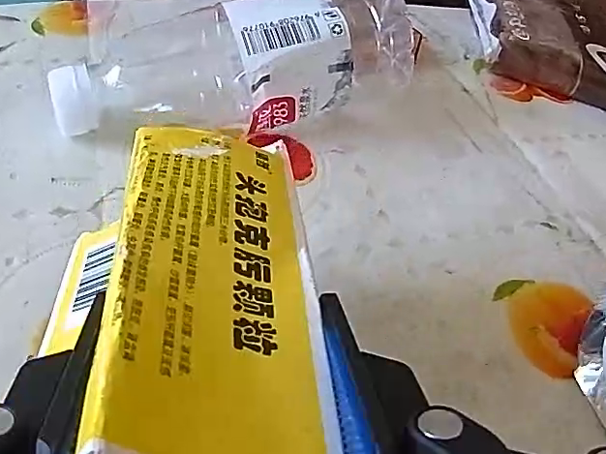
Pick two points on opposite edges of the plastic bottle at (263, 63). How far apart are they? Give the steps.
Real size ≈ 16.8 cm
Opposite edges: (50, 96), (413, 41)
Apparent size = √((413 − 50)² + (96 − 41)²) = 367 px
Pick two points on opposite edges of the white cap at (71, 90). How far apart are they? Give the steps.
Real size ≈ 3.1 cm
Opposite edges: (65, 66), (82, 133)
Apparent size = √((82 − 65)² + (133 − 66)²) = 69 px
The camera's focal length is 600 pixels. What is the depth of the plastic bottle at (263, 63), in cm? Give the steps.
Depth = focal length × real size / apparent size = 600 × 16.8 / 367 = 27.5 cm
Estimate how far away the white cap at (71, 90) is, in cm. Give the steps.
Depth = focal length × real size / apparent size = 600 × 3.1 / 69 = 27.0 cm
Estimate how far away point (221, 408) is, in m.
0.080
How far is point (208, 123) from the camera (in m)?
0.267
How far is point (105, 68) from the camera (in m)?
0.256
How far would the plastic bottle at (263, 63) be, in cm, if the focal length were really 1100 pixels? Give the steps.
Depth = focal length × real size / apparent size = 1100 × 16.8 / 367 = 50.4 cm
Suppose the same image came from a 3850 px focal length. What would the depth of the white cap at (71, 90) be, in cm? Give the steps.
Depth = focal length × real size / apparent size = 3850 × 3.1 / 69 = 173.0 cm
